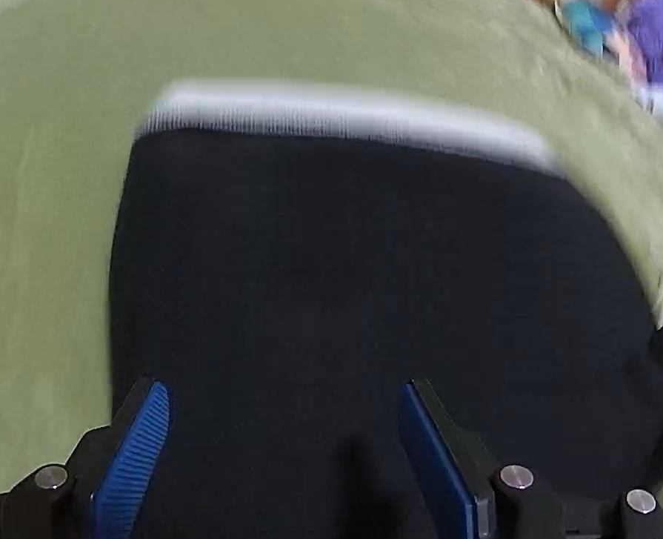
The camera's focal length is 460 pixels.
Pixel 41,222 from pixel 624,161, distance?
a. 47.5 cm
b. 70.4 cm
b. 70.4 cm
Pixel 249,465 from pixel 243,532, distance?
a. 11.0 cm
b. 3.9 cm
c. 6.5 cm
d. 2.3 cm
d. 2.3 cm
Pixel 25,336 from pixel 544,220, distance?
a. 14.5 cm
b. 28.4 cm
b. 28.4 cm
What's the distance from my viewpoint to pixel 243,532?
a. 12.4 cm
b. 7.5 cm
a. 12.4 cm
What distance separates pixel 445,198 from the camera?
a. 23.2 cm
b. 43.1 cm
a. 23.2 cm
